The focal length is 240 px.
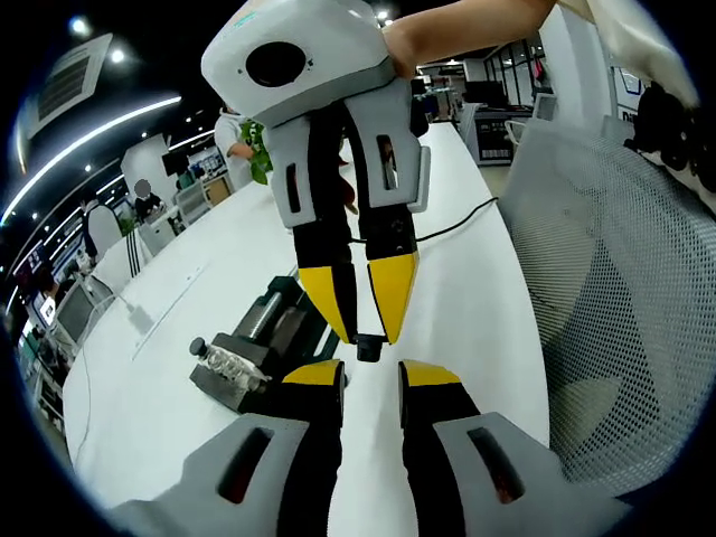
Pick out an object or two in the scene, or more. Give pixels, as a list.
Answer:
- grey mesh chair (611, 301)

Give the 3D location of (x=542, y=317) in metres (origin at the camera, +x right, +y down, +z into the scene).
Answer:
(0.181, 0.058, 0.191)

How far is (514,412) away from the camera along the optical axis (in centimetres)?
11.8

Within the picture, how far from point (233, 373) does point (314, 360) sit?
0.07m

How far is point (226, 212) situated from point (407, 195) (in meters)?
0.95

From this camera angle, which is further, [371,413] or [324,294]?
[371,413]

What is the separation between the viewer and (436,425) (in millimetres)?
56

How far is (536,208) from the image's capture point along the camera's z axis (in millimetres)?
246

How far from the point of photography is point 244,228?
57.1cm

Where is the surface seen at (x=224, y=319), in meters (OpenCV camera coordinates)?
(-0.199, 0.083, 0.283)

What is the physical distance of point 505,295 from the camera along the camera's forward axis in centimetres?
20.5

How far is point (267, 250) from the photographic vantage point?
0.42m

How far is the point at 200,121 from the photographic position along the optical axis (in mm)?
3939

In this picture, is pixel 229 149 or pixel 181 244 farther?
pixel 229 149

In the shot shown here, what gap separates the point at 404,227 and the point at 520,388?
0.15 m

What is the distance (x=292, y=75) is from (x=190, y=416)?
302 mm

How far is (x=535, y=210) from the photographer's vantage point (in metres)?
0.25

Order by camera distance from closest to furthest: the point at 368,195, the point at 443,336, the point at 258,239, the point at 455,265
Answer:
the point at 368,195
the point at 443,336
the point at 455,265
the point at 258,239
